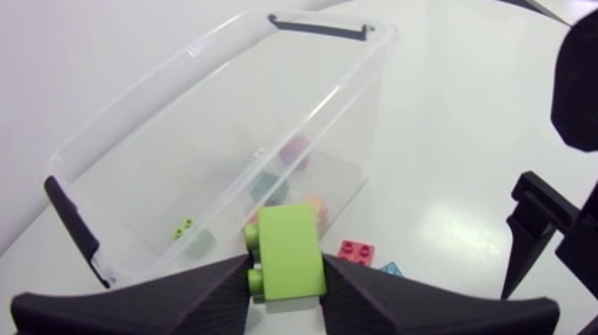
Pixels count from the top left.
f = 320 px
- the green brick at pixel column 287, row 278 width (real): 1.9cm
- length of the green brick at pixel column 287, row 278: 2.9cm
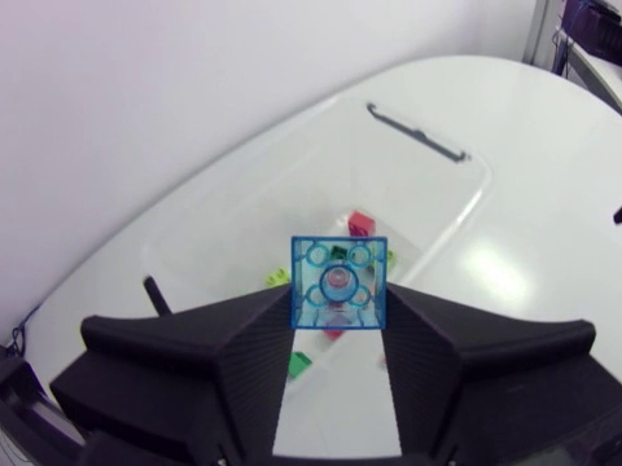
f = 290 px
- the translucent blue brick at pixel column 340, row 263 width (real): 3.1cm
